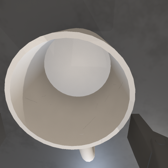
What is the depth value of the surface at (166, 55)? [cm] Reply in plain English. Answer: I'd say 14.9 cm.
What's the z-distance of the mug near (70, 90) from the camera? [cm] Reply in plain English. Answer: 16.1 cm.
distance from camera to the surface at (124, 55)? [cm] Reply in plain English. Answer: Somewhere near 15.0 cm.
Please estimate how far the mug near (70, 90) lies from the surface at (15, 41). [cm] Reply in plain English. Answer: ~7.4 cm
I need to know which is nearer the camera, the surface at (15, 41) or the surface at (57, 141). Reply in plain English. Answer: The surface at (57, 141) is in front.
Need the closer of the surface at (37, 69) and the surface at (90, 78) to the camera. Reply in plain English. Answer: Closer: the surface at (37, 69)
